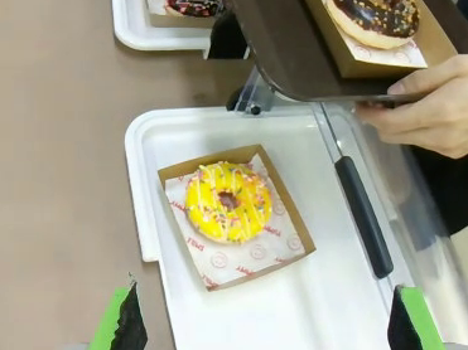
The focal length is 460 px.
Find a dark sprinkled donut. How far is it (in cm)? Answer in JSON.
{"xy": [380, 6], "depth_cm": 39.4}
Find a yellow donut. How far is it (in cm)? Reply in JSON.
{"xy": [228, 208], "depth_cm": 47.9}
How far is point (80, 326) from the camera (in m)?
0.405
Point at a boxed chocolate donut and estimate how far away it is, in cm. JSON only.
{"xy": [428, 48], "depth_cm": 40.3}
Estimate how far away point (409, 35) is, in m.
0.390
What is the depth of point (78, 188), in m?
0.477
